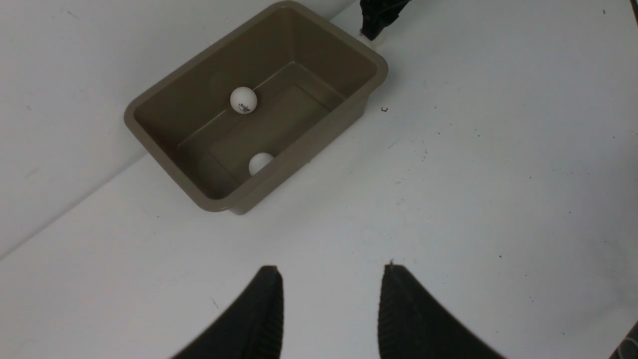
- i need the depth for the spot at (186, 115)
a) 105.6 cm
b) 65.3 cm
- b
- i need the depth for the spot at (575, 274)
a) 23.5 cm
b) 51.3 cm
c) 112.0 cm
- b
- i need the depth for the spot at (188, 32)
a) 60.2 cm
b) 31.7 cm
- a
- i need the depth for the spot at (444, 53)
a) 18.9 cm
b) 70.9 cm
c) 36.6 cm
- b
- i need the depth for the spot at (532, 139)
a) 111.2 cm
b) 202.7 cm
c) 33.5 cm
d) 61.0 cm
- d
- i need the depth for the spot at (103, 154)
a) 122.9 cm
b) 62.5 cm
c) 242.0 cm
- b
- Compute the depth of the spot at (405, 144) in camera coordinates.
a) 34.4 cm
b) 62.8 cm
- b
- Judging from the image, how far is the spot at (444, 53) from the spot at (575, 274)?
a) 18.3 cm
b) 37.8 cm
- b
